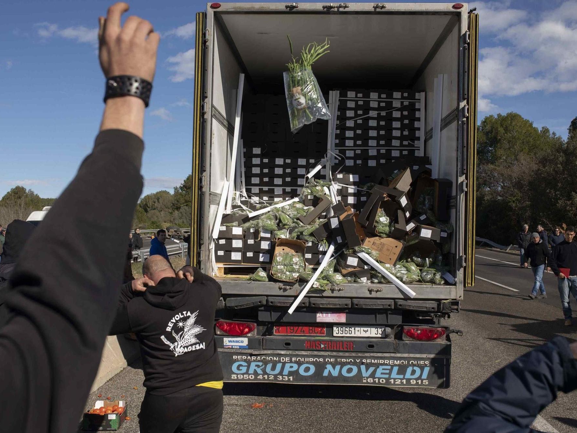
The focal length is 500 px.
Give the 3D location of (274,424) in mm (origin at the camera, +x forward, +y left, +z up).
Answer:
(4765, 134, -1984)

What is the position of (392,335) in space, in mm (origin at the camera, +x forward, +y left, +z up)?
(4855, -1014, -1154)

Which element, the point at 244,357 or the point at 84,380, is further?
the point at 244,357

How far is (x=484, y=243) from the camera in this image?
124 ft

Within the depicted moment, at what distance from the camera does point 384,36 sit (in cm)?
607

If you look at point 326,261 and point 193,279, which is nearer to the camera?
point 193,279

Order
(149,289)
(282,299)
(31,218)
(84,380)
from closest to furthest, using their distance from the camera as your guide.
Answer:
(84,380)
(149,289)
(282,299)
(31,218)

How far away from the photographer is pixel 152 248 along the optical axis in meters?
9.45

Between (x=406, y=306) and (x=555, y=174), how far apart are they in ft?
99.1

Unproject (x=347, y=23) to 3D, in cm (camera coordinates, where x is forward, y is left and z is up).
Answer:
(565, -67, 218)

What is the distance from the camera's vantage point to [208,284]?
11.8ft

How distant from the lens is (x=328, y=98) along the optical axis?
7.54m

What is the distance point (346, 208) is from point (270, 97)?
7.93ft

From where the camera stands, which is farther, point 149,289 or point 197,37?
point 197,37

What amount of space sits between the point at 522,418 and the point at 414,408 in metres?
4.13

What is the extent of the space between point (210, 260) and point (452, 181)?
2.77m

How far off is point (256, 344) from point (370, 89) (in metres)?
4.65

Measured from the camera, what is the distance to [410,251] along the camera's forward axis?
5571mm

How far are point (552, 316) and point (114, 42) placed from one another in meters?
11.1

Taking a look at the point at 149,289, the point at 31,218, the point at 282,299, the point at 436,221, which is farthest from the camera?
the point at 31,218

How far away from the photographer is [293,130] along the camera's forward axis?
20.8 feet

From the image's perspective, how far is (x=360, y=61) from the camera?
6980mm

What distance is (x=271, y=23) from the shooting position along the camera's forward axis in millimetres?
5624
